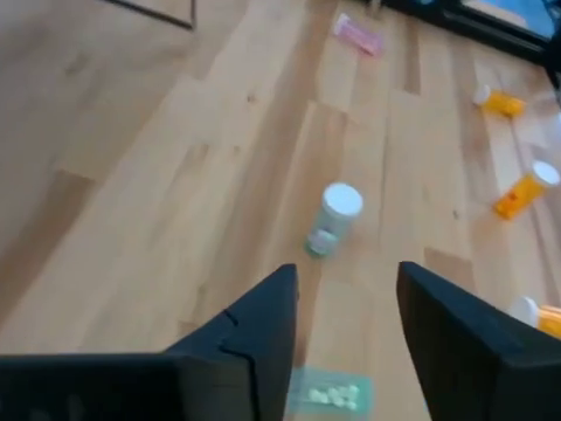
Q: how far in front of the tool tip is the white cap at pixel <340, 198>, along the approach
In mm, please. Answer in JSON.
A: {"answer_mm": 146}
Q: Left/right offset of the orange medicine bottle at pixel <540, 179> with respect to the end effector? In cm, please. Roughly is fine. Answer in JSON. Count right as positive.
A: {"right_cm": 19}
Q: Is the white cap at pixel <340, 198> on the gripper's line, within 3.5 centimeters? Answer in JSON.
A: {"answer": true}
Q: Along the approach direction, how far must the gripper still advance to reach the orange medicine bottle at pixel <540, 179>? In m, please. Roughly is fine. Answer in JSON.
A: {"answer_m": 0.23}
